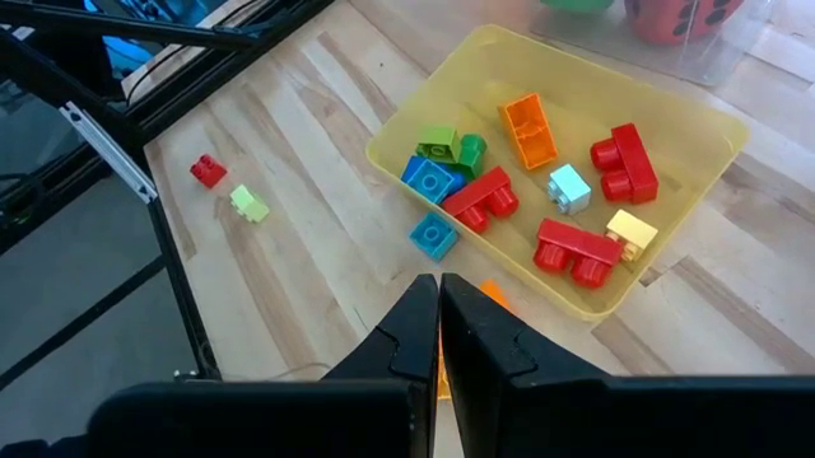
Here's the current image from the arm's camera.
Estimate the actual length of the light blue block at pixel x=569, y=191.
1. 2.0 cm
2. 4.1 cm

2. 4.1 cm

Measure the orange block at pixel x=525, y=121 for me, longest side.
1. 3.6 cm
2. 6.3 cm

2. 6.3 cm

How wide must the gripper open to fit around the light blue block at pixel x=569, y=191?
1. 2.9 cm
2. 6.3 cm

1. 2.9 cm

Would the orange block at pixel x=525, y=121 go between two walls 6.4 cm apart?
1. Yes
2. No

1. Yes

